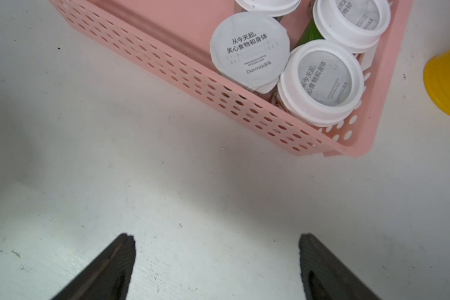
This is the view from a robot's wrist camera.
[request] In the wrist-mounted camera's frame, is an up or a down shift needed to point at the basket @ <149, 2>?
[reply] up
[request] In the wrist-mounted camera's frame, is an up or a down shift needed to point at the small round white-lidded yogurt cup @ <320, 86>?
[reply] up
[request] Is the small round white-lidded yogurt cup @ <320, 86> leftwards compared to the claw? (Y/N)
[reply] N.
